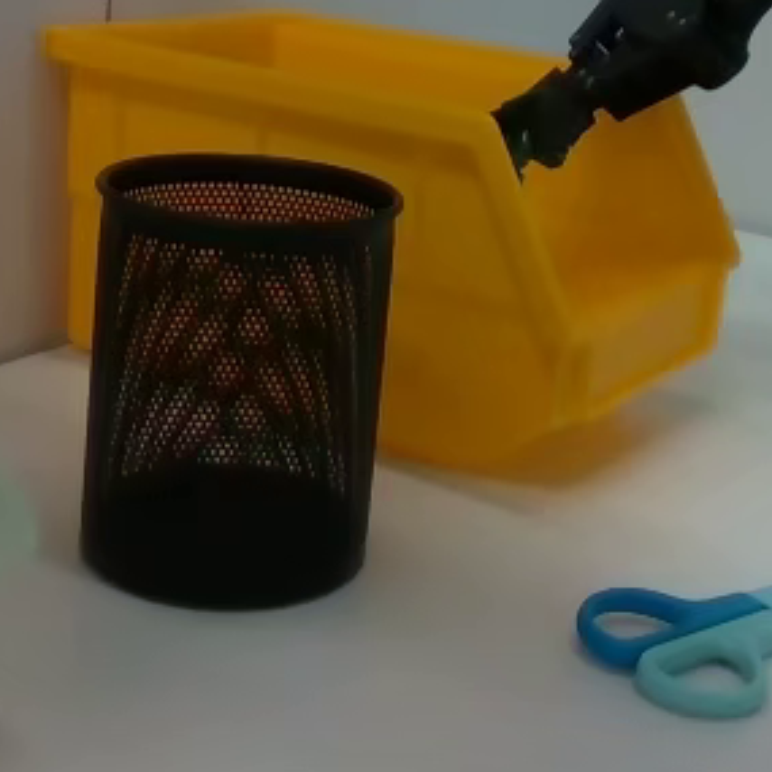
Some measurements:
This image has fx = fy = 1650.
how long is the thing, the pen holder
Options: 89 mm | 191 mm | 281 mm | 130 mm
Answer: 130 mm
open gripper how much for the pen holder?
Options: 159 mm | 37 mm | 77 mm
Answer: 77 mm
